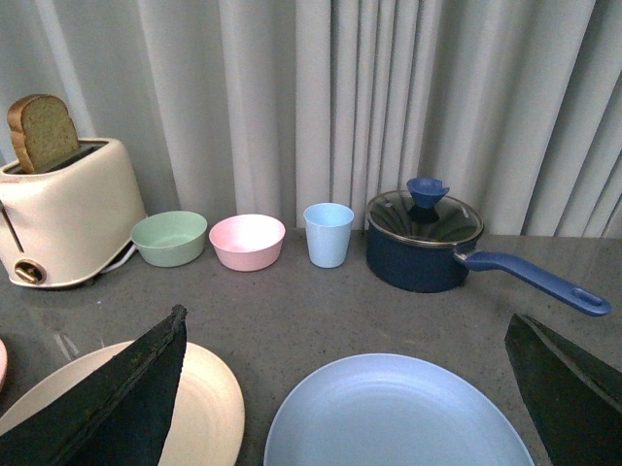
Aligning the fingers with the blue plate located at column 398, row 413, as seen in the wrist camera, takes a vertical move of 27.0 centimeters down.
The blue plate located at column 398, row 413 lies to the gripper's right.
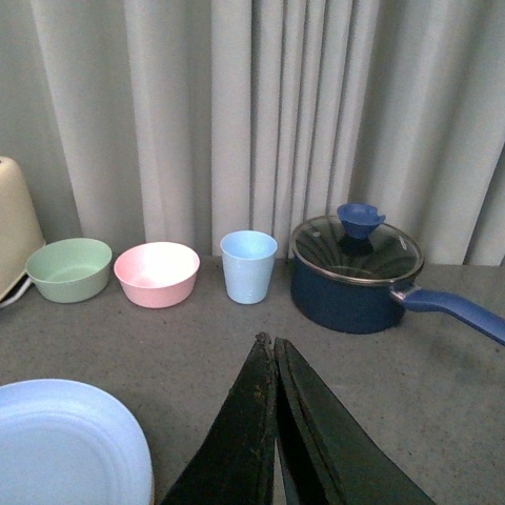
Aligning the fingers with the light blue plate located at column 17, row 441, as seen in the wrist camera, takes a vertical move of 26.1 centimeters down.
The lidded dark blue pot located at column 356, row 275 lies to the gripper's right.
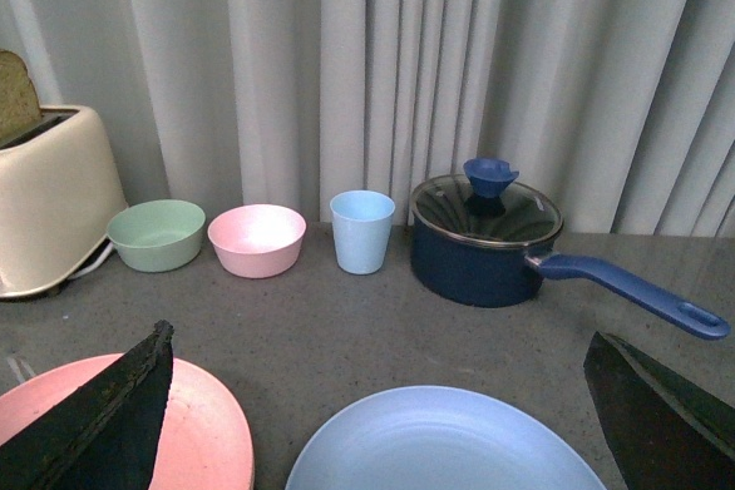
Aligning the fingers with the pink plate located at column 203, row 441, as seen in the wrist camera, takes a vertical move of 25.7 centimeters down.
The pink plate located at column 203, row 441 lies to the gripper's left.
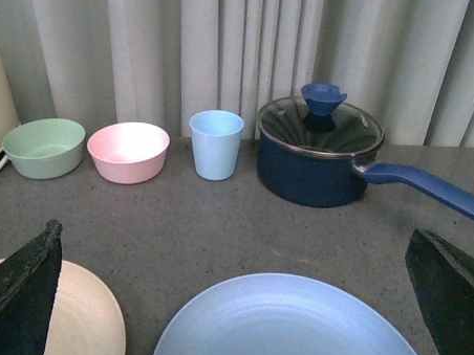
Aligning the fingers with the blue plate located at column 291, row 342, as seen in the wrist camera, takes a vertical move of 27.0 centimeters down.
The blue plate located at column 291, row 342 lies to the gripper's right.
